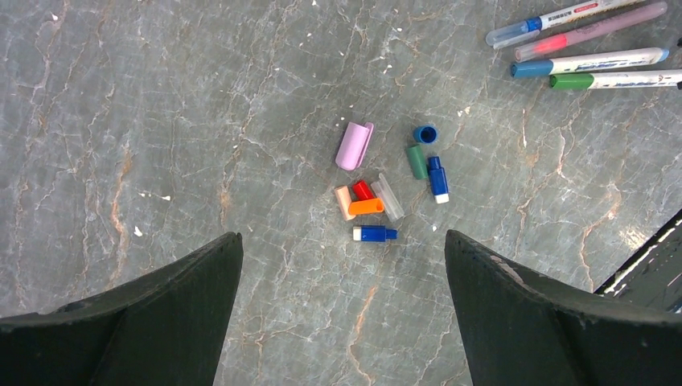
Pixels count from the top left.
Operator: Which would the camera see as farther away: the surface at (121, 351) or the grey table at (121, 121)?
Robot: The grey table at (121, 121)
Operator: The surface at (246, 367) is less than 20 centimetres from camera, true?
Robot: No
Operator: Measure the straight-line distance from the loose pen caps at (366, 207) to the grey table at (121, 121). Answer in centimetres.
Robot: 24.2 centimetres
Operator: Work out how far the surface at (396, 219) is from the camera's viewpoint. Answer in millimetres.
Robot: 319 millimetres
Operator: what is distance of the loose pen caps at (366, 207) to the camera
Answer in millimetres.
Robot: 306 millimetres
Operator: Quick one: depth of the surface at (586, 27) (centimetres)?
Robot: 28.1 centimetres
